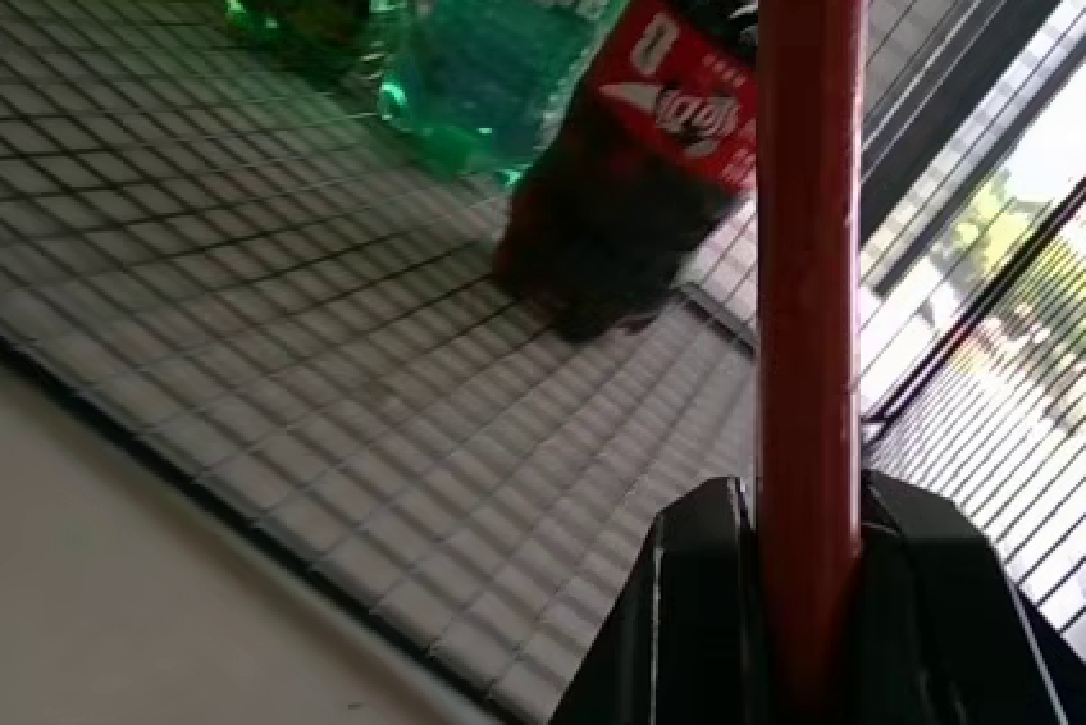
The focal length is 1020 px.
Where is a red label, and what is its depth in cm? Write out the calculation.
Pixel: (677, 88)
Opposite edges: (648, 144), (725, 52)
Size in the image = √((725 - 648)² + (144 - 52)²) = 120 px
True size ≈ 3.2 cm
Depth = focal length · true size / size in the image = 1020 · 3.2 / 120 = 27.2 cm
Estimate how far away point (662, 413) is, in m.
0.322
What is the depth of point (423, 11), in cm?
33.1
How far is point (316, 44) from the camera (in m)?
0.334
